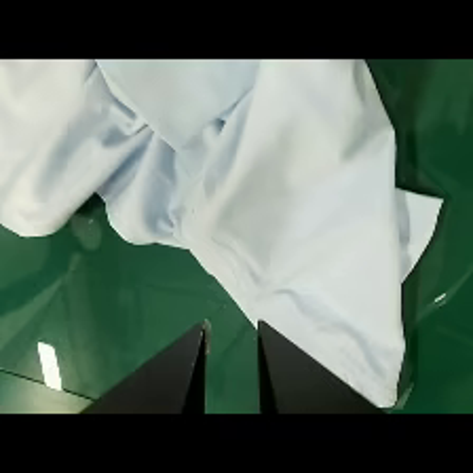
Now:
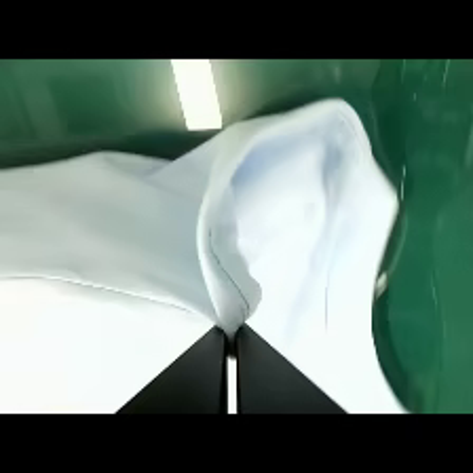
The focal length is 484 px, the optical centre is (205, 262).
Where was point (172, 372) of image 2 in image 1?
on the gripper
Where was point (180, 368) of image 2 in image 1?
on the gripper
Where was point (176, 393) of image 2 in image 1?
on the gripper
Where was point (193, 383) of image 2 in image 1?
on the gripper
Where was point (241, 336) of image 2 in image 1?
on the gripper
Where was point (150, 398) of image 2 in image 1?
on the gripper
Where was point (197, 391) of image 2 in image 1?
on the gripper
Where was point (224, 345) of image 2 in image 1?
on the gripper
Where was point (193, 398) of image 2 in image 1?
on the gripper
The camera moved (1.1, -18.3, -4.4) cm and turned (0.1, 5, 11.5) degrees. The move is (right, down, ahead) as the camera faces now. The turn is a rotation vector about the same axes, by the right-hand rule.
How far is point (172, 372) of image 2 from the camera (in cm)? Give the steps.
Same point in image 1: it moves with the camera, so can't triangulate
Estimated depth ~ 12.3 cm
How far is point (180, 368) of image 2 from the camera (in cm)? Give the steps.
Same point in image 1: it moves with the camera, so can't triangulate
Estimated depth ~ 12.6 cm
